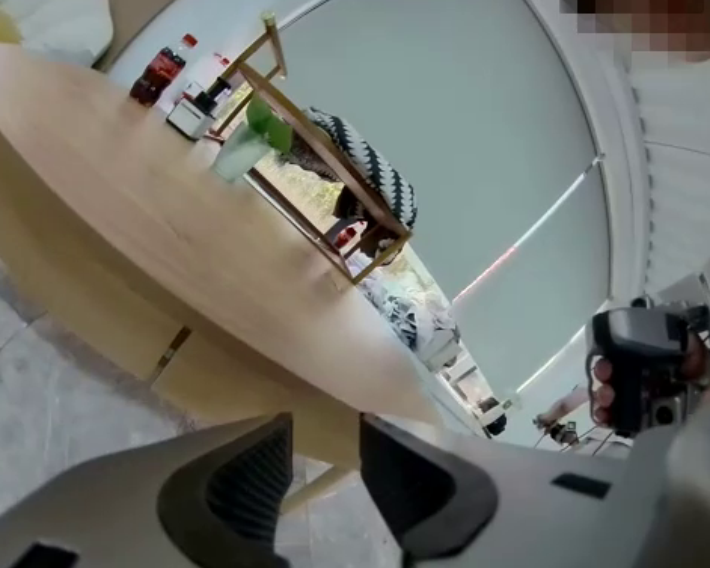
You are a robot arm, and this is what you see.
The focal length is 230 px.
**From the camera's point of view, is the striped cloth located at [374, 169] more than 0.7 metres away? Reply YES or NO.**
NO

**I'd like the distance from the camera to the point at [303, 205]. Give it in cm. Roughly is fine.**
Approximately 119 centimetres

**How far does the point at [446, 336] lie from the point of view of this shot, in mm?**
Approximately 1314 millimetres

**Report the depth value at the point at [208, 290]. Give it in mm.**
Approximately 131 millimetres

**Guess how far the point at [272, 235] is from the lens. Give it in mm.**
Approximately 356 millimetres

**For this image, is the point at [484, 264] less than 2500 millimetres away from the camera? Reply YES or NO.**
YES

